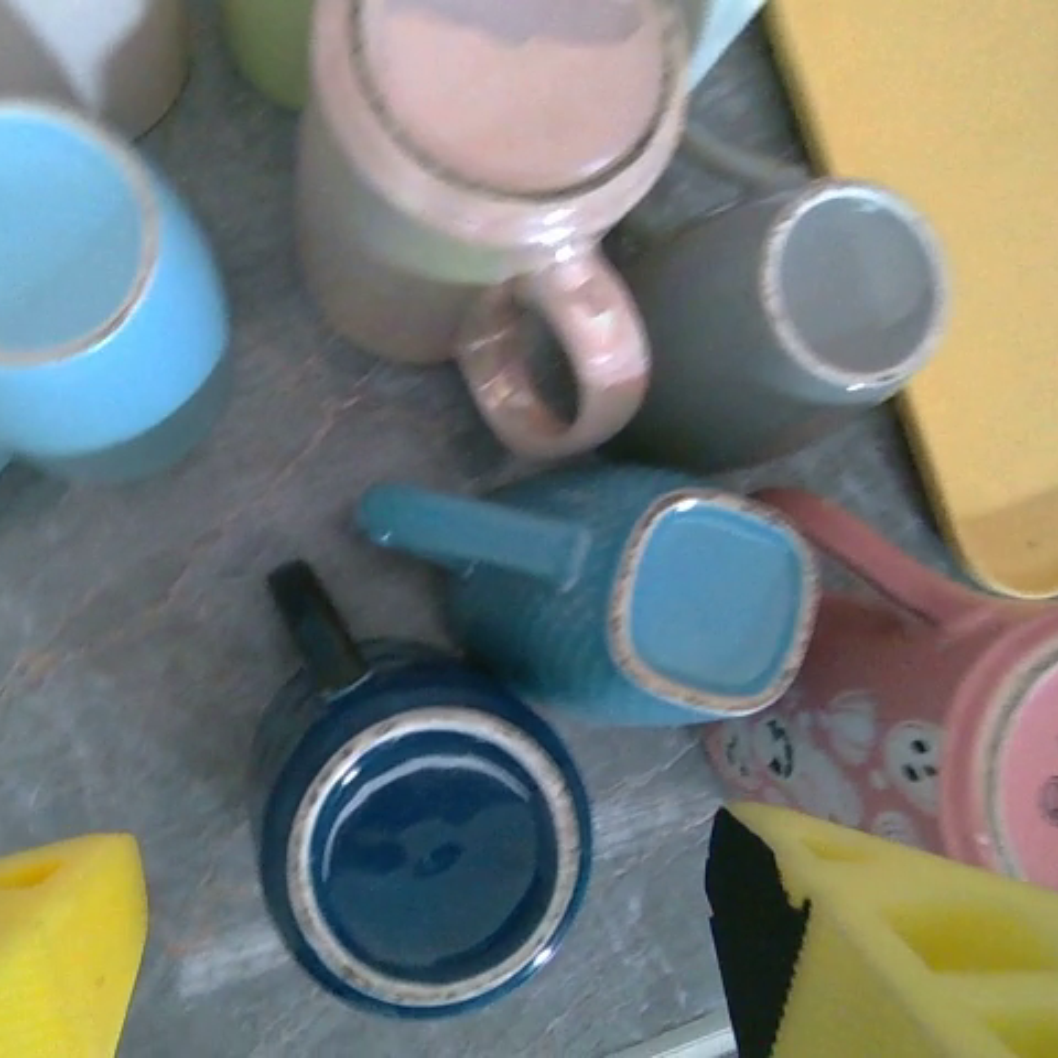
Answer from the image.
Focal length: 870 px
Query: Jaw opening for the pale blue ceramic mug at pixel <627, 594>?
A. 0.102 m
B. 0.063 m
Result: B
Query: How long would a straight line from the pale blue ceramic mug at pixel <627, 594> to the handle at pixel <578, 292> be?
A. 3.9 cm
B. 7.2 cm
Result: B
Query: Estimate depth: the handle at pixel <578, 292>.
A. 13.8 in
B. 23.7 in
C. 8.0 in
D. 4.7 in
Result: C
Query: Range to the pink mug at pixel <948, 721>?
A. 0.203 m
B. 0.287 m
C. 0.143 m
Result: A
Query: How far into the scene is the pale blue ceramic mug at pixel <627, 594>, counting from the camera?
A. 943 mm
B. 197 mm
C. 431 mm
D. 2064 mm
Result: B
